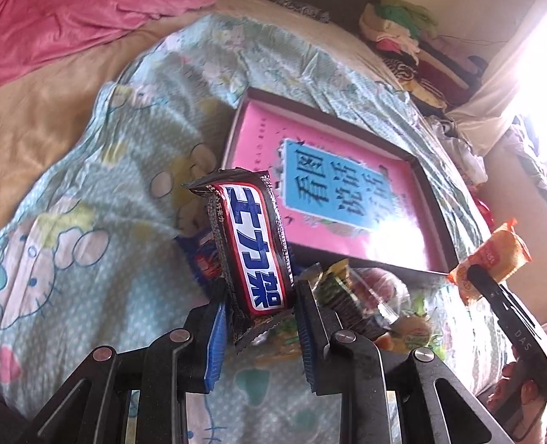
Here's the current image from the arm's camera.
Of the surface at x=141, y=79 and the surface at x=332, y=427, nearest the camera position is the surface at x=332, y=427.
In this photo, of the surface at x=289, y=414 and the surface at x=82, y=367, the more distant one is the surface at x=289, y=414.
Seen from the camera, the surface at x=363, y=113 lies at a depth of twenty inches.
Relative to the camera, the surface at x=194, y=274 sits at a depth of seven inches.
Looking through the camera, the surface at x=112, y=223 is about seven inches away.
